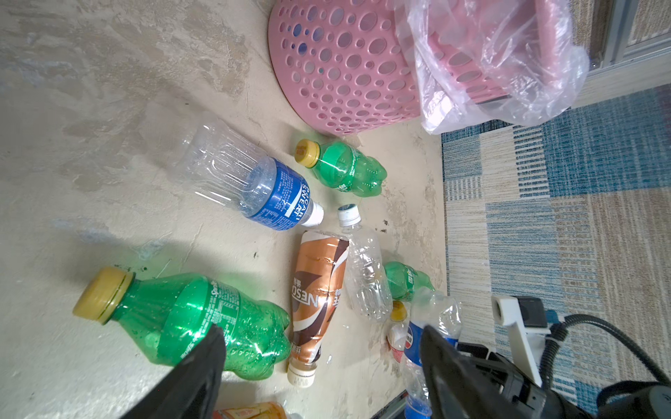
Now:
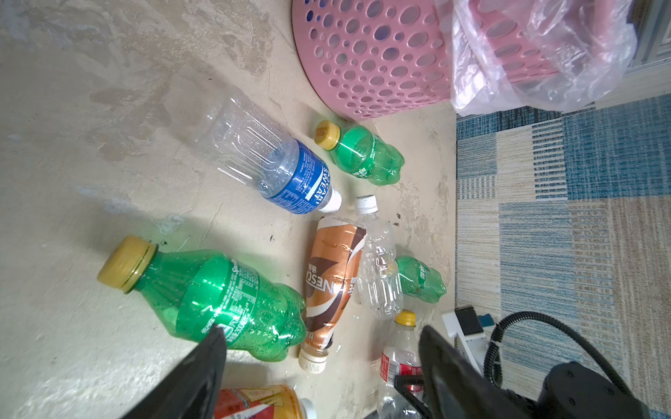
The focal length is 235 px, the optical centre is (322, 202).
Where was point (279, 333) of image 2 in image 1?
[262, 351]
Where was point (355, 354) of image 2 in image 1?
[347, 363]
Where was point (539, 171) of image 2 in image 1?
[522, 171]
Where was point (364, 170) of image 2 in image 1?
[344, 186]
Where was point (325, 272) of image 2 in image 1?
[310, 286]
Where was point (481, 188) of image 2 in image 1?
[467, 189]
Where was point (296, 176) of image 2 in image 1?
[274, 195]
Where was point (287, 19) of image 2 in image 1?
[263, 40]
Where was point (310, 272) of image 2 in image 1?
[295, 287]
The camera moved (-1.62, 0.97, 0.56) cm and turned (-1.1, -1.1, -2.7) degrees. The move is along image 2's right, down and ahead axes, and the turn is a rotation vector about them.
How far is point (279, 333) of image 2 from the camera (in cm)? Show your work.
In image 1: (262, 351)
Lens distortion: small, but non-square pixels can throw off triangulation
Depth by eye ≈ 19.6 cm
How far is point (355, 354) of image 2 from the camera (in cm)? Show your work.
In image 1: (347, 363)
Lens distortion: small, but non-square pixels can throw off triangulation
Depth by eye ≈ 35.3 cm
